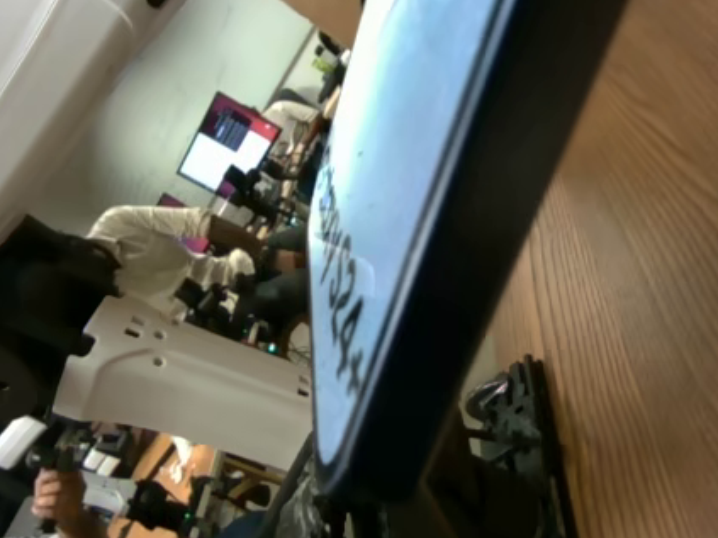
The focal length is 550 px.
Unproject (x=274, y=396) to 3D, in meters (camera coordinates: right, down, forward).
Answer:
(-0.050, 0.075, 0.329)

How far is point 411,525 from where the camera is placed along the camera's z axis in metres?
0.062

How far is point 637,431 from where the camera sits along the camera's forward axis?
1.292ft

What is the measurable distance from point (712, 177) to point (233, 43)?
12.825ft

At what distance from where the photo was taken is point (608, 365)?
44.6cm

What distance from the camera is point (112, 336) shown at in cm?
30.6

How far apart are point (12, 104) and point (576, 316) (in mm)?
459

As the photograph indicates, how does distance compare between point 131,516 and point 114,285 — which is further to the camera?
point 131,516

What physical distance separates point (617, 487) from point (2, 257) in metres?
0.417

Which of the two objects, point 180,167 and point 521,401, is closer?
point 521,401

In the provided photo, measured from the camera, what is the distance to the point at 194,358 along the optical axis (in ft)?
1.046

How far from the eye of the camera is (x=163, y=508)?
1540mm

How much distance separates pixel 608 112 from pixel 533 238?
0.552 ft

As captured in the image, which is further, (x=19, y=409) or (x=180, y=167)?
(x=180, y=167)

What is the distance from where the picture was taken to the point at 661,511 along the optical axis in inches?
13.81

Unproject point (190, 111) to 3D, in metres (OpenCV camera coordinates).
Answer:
(-1.201, -1.133, 3.946)

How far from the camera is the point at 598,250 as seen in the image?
1.720 feet
